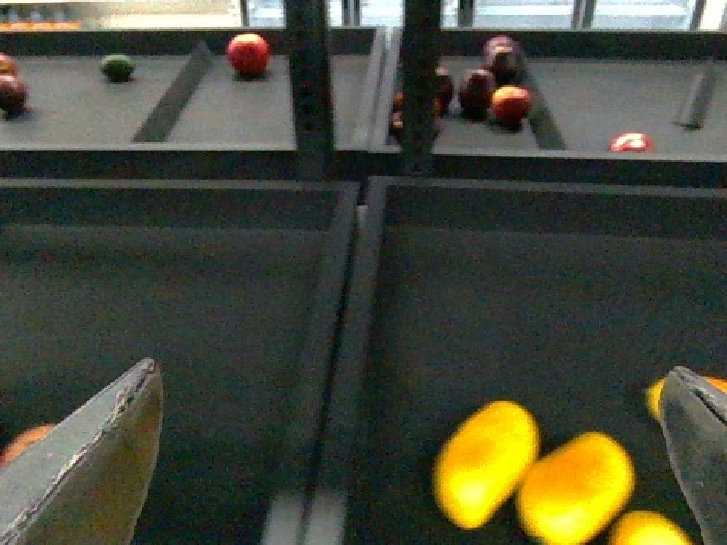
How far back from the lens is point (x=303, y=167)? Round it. 85 cm
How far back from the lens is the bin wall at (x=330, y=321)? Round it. 61 cm
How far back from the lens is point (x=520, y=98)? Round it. 106 cm
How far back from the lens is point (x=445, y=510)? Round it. 49 cm
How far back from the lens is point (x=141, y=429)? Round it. 9 cm
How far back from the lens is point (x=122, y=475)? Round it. 9 cm
